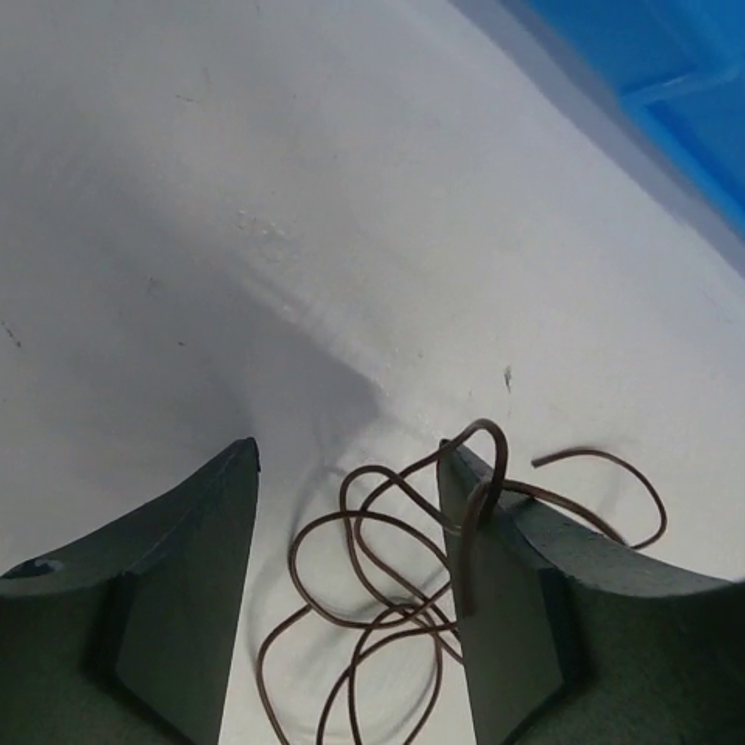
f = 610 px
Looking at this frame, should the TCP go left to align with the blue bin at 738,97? No
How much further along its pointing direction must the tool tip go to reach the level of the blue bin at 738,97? Estimated 0.045m.
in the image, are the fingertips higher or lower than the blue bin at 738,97 In the image, the fingertips appear lower than the blue bin at 738,97.
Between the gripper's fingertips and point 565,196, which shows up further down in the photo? In the photo, the gripper's fingertips appear further down.
